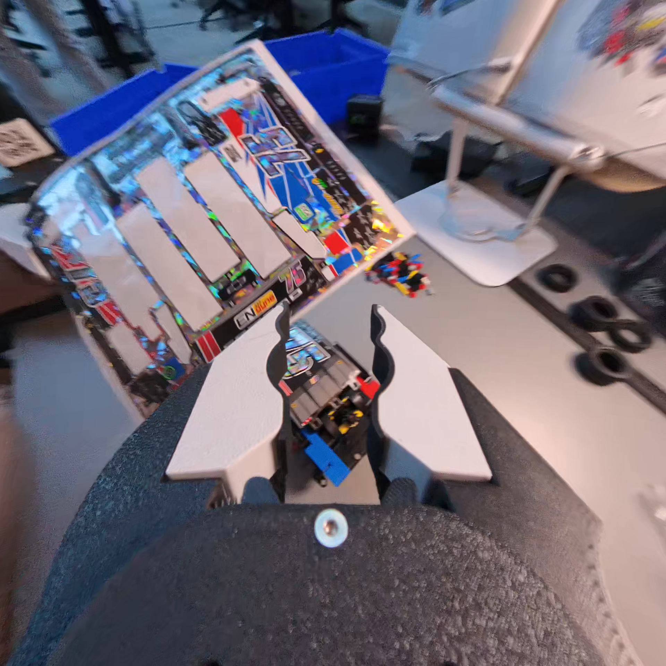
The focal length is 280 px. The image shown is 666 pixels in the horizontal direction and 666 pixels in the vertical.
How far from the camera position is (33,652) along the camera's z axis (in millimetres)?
40

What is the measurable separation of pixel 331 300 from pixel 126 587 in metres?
0.342

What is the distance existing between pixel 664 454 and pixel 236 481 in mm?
418

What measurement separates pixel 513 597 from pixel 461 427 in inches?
1.36

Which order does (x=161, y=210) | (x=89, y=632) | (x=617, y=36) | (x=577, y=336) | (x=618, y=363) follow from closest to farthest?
(x=89, y=632), (x=161, y=210), (x=617, y=36), (x=618, y=363), (x=577, y=336)

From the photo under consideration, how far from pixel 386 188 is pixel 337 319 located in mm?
305

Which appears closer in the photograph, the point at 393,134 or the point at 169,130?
the point at 169,130

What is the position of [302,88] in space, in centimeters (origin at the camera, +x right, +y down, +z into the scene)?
(-5.9, -47.8, 54.7)

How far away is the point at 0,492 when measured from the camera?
242mm

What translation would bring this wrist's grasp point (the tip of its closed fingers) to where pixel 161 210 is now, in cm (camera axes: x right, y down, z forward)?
(-10.3, -5.9, 1.5)

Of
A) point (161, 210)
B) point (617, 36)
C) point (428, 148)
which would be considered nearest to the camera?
point (161, 210)

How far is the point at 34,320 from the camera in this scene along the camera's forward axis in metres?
0.352

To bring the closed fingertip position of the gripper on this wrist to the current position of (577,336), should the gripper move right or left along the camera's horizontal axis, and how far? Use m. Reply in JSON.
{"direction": "right", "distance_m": 0.303}

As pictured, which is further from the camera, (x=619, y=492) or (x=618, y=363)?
(x=618, y=363)

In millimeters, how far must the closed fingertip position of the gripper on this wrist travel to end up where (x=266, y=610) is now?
125

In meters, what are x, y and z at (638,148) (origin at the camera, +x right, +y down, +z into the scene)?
(0.258, -0.156, 0.236)

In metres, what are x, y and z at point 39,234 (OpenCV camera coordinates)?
(-0.184, -0.062, 0.176)

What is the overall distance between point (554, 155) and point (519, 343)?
20.0 cm

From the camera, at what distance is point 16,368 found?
317 mm

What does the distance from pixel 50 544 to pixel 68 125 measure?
573 millimetres

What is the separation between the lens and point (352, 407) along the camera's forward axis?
251mm

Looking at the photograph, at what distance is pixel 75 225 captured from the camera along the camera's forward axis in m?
0.172

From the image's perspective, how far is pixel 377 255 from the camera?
164mm

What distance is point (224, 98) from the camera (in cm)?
16.9

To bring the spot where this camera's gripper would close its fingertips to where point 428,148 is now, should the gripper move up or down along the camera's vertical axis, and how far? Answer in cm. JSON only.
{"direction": "up", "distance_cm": 33.2}

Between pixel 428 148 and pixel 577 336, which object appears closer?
pixel 577 336

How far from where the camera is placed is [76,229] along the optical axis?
17.2 centimetres
